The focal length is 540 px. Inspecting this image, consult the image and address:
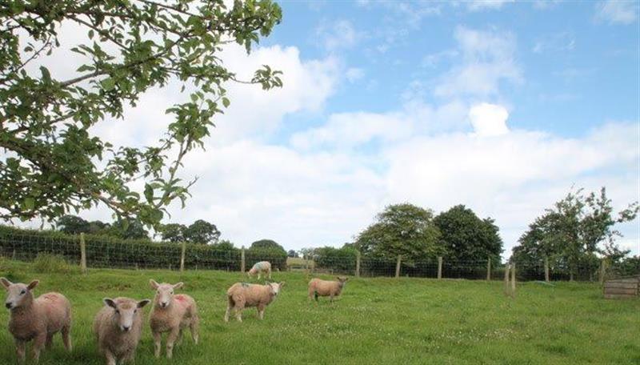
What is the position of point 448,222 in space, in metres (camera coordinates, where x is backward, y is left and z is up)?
(-71.56, -17.14, -5.39)

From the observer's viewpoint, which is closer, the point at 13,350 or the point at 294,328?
the point at 13,350

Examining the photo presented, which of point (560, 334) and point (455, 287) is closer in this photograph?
point (560, 334)

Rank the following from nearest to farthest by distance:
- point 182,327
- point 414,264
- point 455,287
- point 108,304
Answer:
point 108,304 → point 182,327 → point 455,287 → point 414,264

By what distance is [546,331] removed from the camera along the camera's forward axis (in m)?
14.6

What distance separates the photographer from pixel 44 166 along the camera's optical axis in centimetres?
592

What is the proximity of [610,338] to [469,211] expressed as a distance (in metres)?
61.3

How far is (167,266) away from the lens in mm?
38875

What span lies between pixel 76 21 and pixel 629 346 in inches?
535

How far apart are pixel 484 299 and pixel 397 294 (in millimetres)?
4199

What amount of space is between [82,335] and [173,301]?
248cm

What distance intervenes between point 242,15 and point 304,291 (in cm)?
2271

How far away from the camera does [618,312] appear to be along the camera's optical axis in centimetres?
2042

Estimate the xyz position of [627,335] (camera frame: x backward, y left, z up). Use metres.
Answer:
(-14.41, -8.27, -4.12)

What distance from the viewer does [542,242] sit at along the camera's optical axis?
146ft

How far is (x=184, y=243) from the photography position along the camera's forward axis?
35.8 meters

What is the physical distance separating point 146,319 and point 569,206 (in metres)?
36.0

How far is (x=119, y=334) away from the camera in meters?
8.91

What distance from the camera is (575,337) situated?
14.0 meters

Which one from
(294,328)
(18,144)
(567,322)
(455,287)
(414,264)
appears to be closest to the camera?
(18,144)

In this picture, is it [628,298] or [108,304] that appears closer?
[108,304]

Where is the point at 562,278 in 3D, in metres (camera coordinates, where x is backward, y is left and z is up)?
(-49.62, -22.41, -8.85)

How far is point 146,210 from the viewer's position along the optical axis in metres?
5.68
